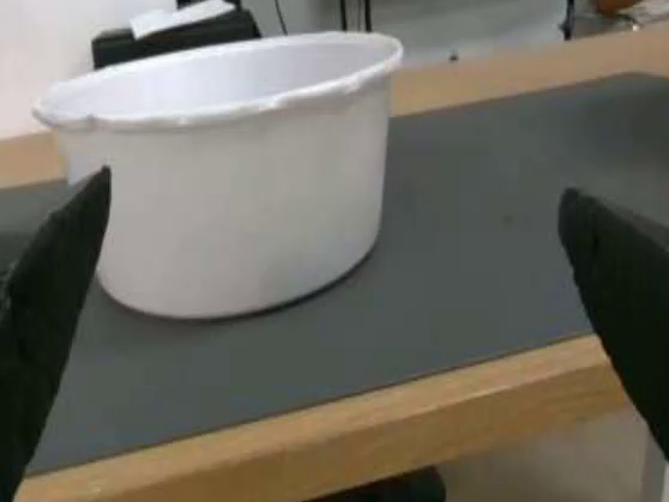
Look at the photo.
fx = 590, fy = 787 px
The nearby white bowl at pixel x=229, y=168 lies at roughly 0.278 m from the camera.
Along the depth axis, the spot at pixel x=5, y=193 lies beyond the spot at pixel x=216, y=296 by 0.232 m.
Seen from the camera, the spot at pixel x=245, y=84 lies at a depth of 0.463 m.
In terms of distance to the camera, between the spot at pixel x=344, y=369 and the spot at pixel x=86, y=31 the larger belongs to the spot at pixel x=86, y=31.
The real-world distance between the nearby white bowl at pixel x=229, y=168 and the spot at pixel x=95, y=225 is approximately 0.164 m.
The distance from the camera to the spot at pixel x=317, y=182 is 0.307 m.
The camera sees the spot at pixel x=95, y=225 at a depth of 0.117 m.
